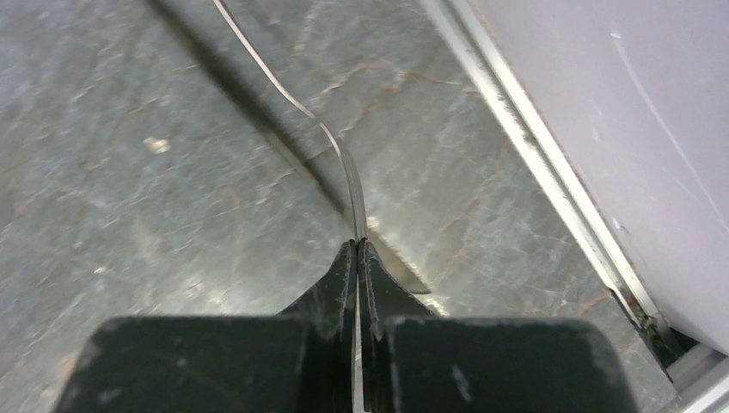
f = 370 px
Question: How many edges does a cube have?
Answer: 12 edges

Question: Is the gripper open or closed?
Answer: The gripper is closed, or very nearly so.

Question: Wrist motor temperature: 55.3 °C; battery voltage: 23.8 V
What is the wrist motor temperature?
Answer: 55.3 °C

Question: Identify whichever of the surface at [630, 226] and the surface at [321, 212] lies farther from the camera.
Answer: the surface at [630, 226]

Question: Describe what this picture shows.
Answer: Two black gripper fingers pinch a thin, curved silvery object above a mottled grey surface, with a smooth pale panel and a metal-coloured strip on the right.

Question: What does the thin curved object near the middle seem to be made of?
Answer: Shiny metal

